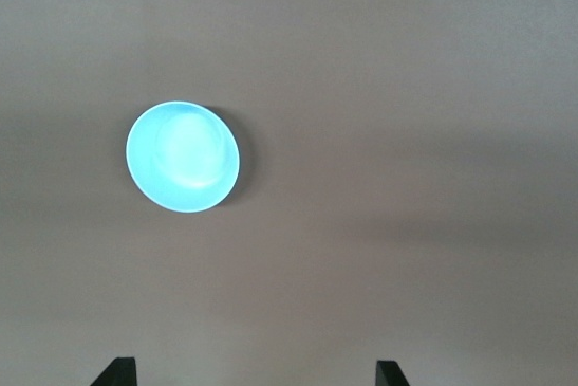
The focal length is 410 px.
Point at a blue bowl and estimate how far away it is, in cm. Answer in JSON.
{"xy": [182, 149], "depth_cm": 47.0}
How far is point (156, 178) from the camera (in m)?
0.468
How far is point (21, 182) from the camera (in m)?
0.491
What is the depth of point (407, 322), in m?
0.559
